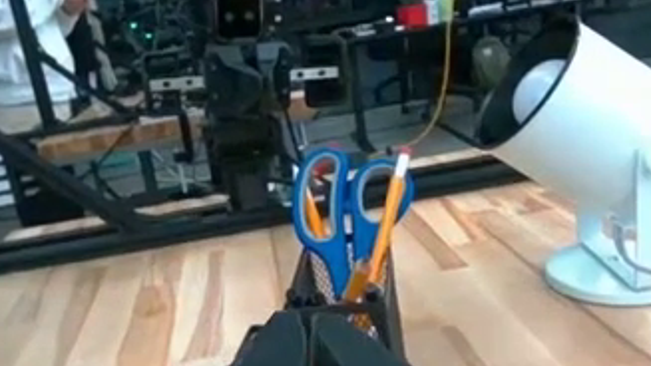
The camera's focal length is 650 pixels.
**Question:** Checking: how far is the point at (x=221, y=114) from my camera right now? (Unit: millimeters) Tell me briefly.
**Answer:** The camera is separated from the point at (x=221, y=114) by 592 mm.

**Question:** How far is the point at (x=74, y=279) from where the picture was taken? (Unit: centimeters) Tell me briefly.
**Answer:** The z-distance from the camera to the point at (x=74, y=279) is 68.6 cm.

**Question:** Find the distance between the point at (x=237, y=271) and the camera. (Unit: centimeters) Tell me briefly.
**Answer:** The estimated depth of the point at (x=237, y=271) from the camera is 64.4 cm.

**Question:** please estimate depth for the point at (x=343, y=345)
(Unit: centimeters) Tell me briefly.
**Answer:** The range from the camera to the point at (x=343, y=345) is 9.0 cm.

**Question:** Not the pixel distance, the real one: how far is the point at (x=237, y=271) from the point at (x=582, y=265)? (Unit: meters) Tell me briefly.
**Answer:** The distance separating the point at (x=237, y=271) and the point at (x=582, y=265) is roughly 0.312 m.

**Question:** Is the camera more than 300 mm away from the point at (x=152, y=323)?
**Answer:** Yes.

